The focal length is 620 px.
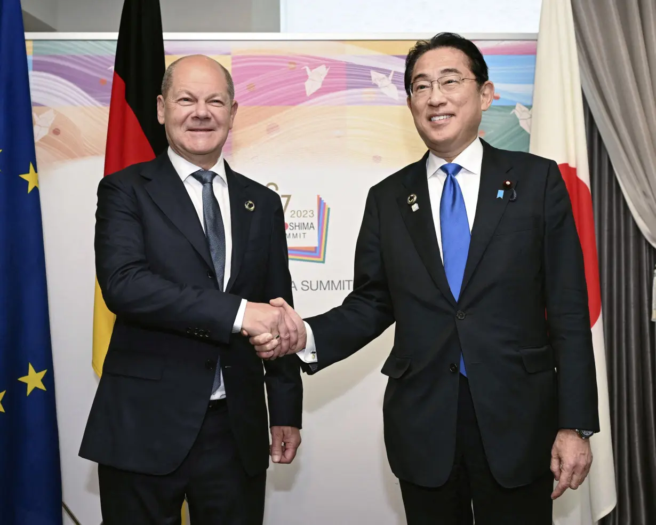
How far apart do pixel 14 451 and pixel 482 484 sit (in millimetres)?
1976

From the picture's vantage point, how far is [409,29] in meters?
3.93

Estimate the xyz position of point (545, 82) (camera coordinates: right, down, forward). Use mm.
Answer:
(1056, -875, 3008)

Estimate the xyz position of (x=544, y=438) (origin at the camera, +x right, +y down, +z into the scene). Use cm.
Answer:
(60, 49, 172)

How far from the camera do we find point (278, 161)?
10.6ft

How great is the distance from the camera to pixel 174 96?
1998 millimetres

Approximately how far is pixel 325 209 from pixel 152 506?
183cm

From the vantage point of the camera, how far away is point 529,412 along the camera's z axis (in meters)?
1.71

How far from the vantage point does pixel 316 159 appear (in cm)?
322

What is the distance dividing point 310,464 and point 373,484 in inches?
13.5

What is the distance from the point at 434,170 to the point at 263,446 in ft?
3.30

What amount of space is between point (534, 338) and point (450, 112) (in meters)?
0.72

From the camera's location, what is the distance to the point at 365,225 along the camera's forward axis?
2033 millimetres

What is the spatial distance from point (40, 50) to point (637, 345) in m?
3.44

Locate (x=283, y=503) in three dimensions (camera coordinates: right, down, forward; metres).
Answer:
(-0.23, 1.23, 3.17)

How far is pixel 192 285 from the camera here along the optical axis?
1811 mm

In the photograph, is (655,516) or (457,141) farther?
(655,516)

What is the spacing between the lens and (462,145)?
1927 millimetres

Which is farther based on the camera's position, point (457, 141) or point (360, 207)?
point (360, 207)

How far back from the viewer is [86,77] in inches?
126

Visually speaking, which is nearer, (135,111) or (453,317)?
(453,317)
